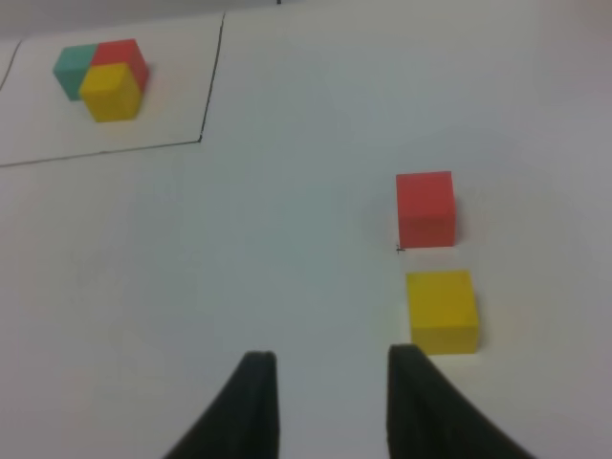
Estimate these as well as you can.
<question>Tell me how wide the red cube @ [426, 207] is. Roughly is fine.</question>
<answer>Something like 39 mm.</answer>
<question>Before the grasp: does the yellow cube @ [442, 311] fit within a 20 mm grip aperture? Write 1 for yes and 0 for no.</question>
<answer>0</answer>
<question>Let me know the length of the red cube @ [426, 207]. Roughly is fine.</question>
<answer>It's 55 mm long.</answer>
